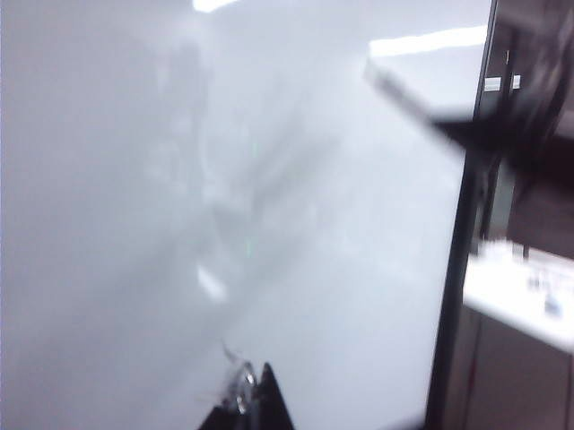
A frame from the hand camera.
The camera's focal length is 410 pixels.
The depth of the spot at 252,288 is 0.528 m.
The depth of the blurred white shelf near 520,300 is 1.264 m.
The depth of the glossy white rectangular whiteboard near 225,225 is 0.494 m.
The depth of the spot at 219,22 is 0.437 m.
The depth of the spot at 152,270 is 0.460 m.
